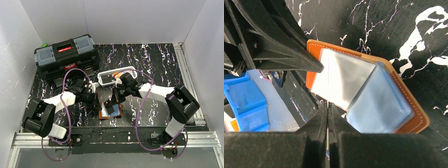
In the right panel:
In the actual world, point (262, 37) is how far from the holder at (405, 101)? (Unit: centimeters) ~15.0 centimeters
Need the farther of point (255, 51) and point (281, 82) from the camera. point (281, 82)
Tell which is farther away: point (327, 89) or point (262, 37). point (327, 89)
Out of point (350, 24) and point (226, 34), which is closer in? point (226, 34)
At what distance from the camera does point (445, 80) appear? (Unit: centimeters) ~13.0 centimeters
